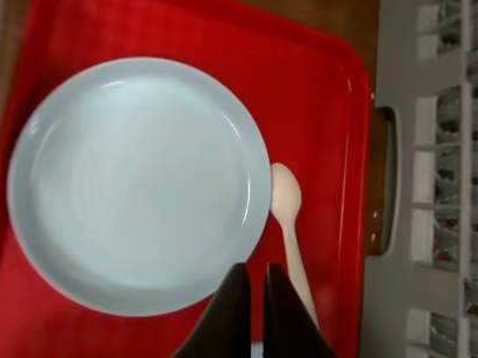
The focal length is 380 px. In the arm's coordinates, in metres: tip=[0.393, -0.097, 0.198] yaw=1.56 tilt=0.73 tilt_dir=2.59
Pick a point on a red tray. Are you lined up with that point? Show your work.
Red tray: at (331, 65)
Going straight down, the gripper lands at: (140, 231)
Error right in the picture ≈ 0.177 m
Error up in the picture ≈ 0.160 m
Picture right, in the arm's axes = (cos(yaw), sin(yaw)) = (cos(1.56), sin(1.56)) = (0.011, 1.000)
Picture up, in the arm's axes = (-sin(yaw), cos(yaw)) = (-1.000, 0.011)
Move = error right * picture right + error up * picture up = 0.177 * (0.011, 1.000) + 0.160 * (-1.000, 0.011) = (-0.158, 0.179) m
New position = tip + move = (0.393, -0.097) + (-0.158, 0.179) = (0.235, 0.082) m
Length of the move = sqrt((-0.158)^2 + 0.179^2) = 0.239 m
Lined up (within 0.02 m)? 0.239 >= 0.02, so no
